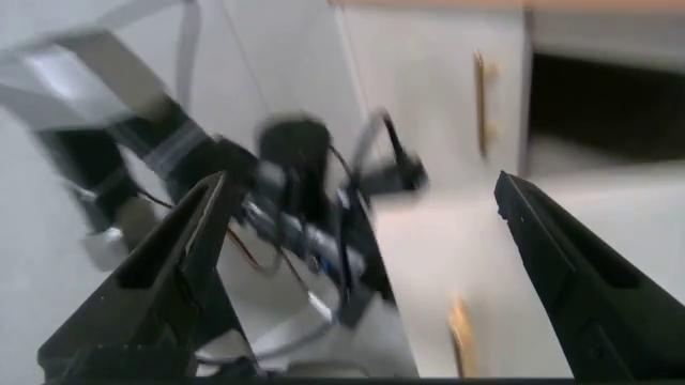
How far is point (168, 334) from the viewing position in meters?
0.078

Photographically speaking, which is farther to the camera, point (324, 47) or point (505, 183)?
point (324, 47)

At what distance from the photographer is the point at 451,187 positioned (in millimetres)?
686

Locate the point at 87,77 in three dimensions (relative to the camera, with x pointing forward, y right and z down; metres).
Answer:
(0.281, -0.204, -0.092)

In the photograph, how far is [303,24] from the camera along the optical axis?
0.668 m

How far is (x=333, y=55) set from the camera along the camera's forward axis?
723 millimetres

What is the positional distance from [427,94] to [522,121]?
174mm

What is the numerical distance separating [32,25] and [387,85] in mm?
560

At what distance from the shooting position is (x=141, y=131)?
11.68 inches

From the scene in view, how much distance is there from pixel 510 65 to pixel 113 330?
452mm

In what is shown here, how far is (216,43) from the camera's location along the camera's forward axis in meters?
0.621

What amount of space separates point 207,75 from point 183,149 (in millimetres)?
396

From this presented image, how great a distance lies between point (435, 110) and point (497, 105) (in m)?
0.136

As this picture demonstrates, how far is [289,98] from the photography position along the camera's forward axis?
2.408 feet

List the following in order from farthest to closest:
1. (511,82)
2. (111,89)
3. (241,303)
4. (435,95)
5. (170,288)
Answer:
(241,303) > (435,95) > (511,82) > (111,89) > (170,288)

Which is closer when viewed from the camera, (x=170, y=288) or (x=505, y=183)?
(x=170, y=288)

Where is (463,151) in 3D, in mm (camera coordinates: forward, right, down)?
(582, 203, -67)

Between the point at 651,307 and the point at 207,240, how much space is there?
0.102 m

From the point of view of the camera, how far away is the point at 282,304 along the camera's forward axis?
102.0 cm

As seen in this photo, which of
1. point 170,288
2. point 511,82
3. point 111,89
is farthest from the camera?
point 511,82

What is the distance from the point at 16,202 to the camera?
594 millimetres

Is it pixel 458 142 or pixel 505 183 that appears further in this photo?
pixel 458 142

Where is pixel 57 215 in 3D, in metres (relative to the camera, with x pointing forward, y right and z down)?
(0.631, -0.512, 0.043)
